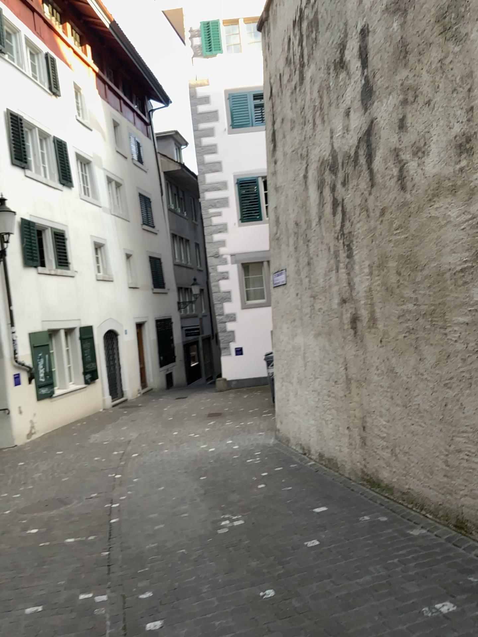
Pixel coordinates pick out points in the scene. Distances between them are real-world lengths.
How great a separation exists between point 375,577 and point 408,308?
6.51ft

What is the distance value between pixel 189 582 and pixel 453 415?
213cm

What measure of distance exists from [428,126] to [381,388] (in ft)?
7.57

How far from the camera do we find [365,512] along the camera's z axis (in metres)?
4.43

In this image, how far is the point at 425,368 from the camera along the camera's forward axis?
4039mm

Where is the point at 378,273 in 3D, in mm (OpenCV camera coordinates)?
(1248, -336, 4750)

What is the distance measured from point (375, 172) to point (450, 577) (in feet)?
10.2

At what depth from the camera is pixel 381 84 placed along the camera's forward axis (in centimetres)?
438

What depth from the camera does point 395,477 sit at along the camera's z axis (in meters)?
4.68

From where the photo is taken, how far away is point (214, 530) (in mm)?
4613

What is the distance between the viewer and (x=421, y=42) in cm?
381

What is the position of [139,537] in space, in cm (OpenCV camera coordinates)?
(-86, 198, 468)

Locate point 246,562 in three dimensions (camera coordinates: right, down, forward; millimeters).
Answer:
(61, 1778, 3789)

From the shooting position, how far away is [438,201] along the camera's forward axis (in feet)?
12.0

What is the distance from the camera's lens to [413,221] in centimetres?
402

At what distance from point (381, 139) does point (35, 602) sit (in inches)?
169

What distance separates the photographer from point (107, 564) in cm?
413
